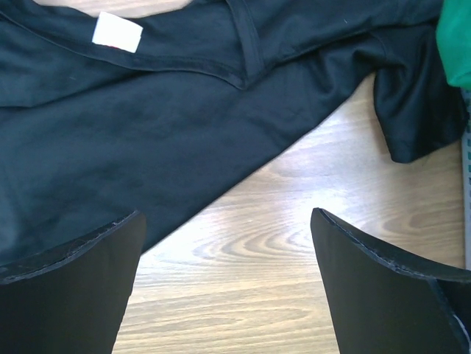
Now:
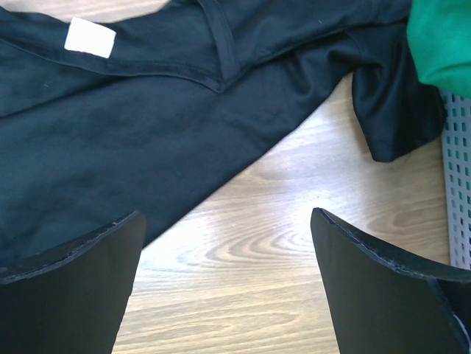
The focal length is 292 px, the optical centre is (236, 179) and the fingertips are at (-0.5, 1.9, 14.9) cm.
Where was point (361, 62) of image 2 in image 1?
[386, 62]
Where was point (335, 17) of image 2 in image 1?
[360, 17]
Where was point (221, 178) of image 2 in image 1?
[241, 173]
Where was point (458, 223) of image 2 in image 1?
out of view
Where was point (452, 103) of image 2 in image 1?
out of view
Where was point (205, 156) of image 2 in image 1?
[225, 152]
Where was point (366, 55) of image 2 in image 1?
[391, 56]
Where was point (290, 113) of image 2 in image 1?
[311, 112]
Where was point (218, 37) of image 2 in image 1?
[243, 35]
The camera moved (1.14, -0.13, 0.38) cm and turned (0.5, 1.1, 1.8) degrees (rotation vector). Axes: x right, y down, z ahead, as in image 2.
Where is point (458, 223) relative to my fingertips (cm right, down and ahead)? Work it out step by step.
Same point in image 1: out of view, so can't triangulate
Estimated depth ≈ 23.5 cm
Right of the camera ≈ 18.1 cm
Down from the camera ≈ 3.6 cm
Offset = (right, down, depth) - fingertips = (18.1, 3.6, 23.5) - (-0.5, 1.9, 14.9) = (18.6, 1.7, 8.6) cm
Between the fingers? no
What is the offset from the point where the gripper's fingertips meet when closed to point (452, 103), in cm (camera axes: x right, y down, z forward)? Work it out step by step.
Same point in image 1: out of view, so can't triangulate
Estimated depth ≈ 21.7 cm
Right of the camera ≈ 16.3 cm
Down from the camera ≈ -5.7 cm
Offset = (right, down, depth) - fingertips = (16.3, -5.7, 21.7) - (-0.5, 1.9, 14.9) = (16.8, -7.6, 6.8) cm
Between the fingers? no
